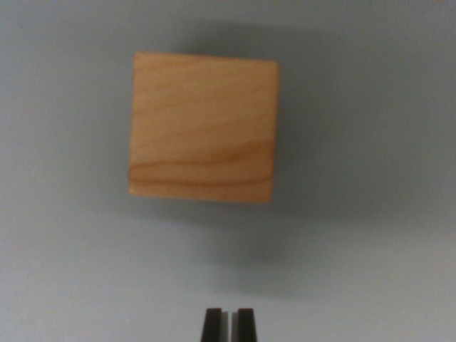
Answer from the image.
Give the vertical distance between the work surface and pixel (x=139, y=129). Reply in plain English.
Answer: Measured up from the work surface, pixel (x=139, y=129) is at 41 mm.
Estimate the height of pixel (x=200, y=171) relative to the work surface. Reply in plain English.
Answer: Relative to the work surface, the height of pixel (x=200, y=171) is 42 mm.
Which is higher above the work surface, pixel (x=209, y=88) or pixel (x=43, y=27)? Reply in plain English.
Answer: Of pixel (x=209, y=88) and pixel (x=43, y=27), pixel (x=209, y=88) is higher.
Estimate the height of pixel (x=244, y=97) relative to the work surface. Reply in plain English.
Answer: Measured up from the work surface, pixel (x=244, y=97) is at 42 mm.
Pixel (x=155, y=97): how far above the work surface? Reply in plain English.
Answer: Pixel (x=155, y=97) is 41 mm above the work surface.
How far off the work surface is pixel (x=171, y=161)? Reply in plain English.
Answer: Pixel (x=171, y=161) is 42 mm above the work surface.
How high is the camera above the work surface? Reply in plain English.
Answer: The camera is 175 mm above the work surface.
